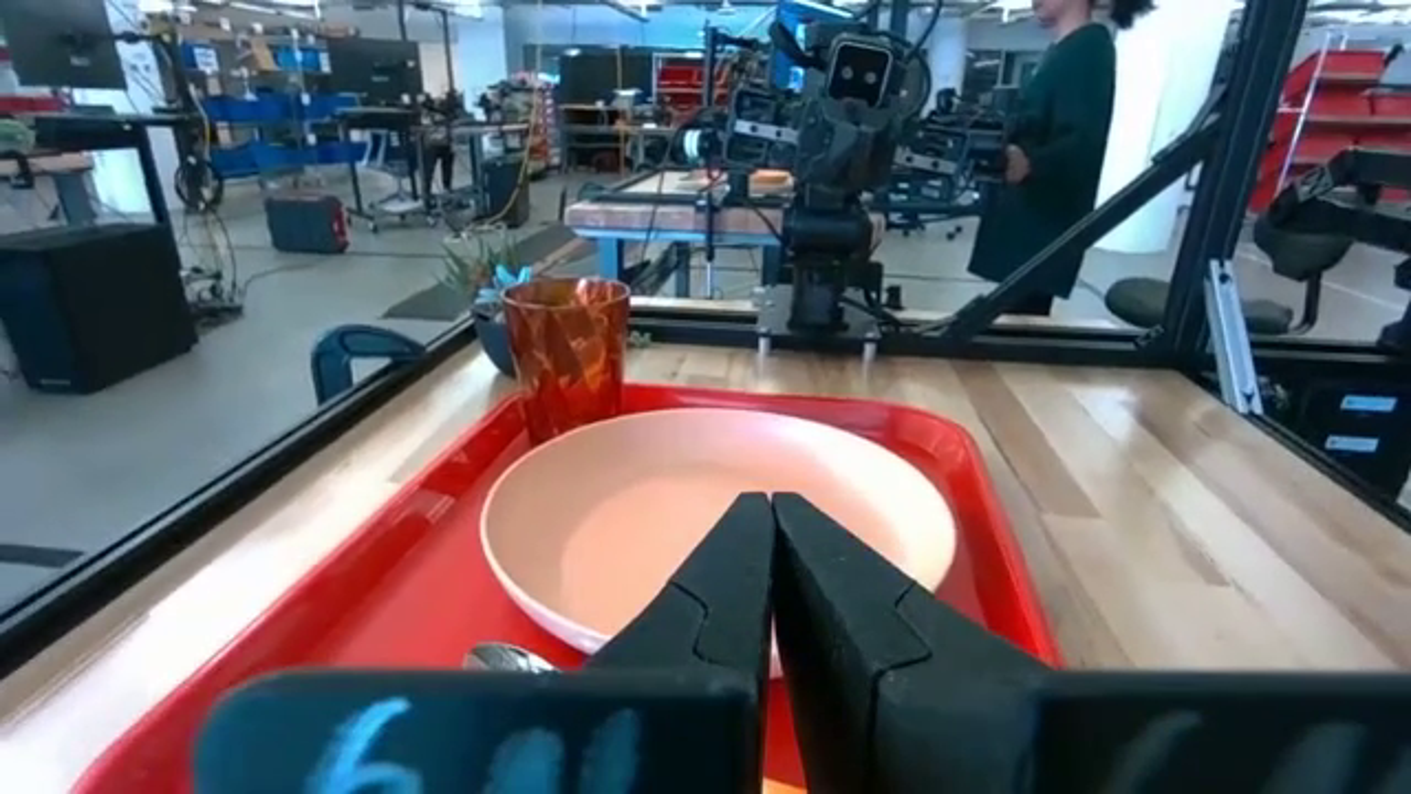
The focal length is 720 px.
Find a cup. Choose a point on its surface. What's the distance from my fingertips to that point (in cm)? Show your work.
Where the fingertips would meet: pixel (776, 527), depth: about 11.0 cm
Cup: pixel (565, 312), depth: about 48.3 cm
Forward = object depth - fingertip depth = 48.3 - 11.0 = 37.3 cm
Right of the fingertips: about -10.8 cm
Down from the fingertips: about -8.0 cm
Straight-line distance = sqrt(forward^2 + right^2 + down^2) = sqrt(37.3^2 + (-10.8)^2 + (-8.0)^2) = 39.6 cm
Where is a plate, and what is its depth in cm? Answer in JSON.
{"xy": [605, 506], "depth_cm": 44.2}
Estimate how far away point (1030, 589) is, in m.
0.346
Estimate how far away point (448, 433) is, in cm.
56.3
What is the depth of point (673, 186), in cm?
200.6
